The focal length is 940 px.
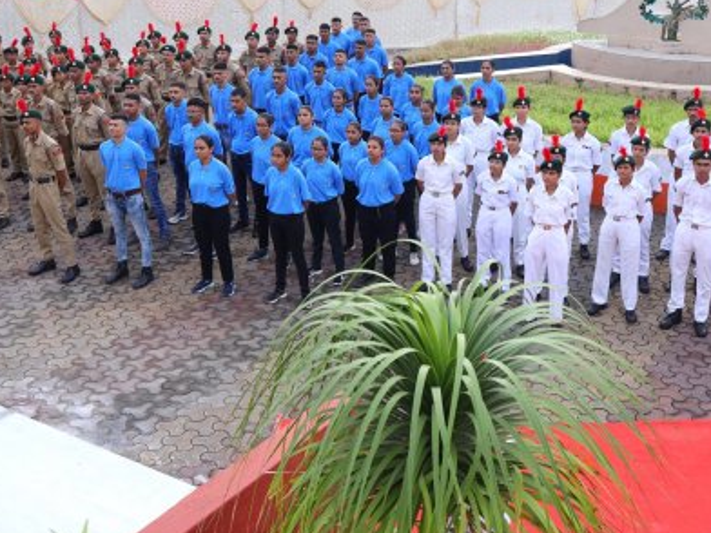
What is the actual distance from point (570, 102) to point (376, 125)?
5338mm

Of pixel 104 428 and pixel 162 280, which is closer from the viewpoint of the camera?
pixel 104 428

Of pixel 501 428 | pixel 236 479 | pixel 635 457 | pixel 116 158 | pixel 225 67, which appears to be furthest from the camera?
pixel 225 67

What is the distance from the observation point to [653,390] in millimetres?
6701

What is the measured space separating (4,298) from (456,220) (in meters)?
4.18

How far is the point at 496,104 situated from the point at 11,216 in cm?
568

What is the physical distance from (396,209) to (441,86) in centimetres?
283

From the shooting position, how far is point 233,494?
380cm

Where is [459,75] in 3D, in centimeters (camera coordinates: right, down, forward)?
(177, -325, 1574)

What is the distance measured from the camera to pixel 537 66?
52.5 feet

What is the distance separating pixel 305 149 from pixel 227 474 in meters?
5.35

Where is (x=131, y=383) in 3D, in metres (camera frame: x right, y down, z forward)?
(-1.64, 0.85, 7.17)

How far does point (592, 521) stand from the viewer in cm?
317

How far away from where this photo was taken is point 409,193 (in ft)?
30.8

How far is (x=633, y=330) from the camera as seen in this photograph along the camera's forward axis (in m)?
7.86

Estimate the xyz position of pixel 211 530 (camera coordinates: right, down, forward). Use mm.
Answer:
(-545, 1007, 3730)

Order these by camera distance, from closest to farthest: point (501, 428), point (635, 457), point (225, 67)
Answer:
point (501, 428) < point (635, 457) < point (225, 67)

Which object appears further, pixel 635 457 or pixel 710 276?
pixel 710 276

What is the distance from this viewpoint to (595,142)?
945cm

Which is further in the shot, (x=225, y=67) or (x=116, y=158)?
(x=225, y=67)

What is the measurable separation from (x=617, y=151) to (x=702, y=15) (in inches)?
270

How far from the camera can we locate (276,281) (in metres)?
8.71

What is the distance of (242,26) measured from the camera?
17.1 metres
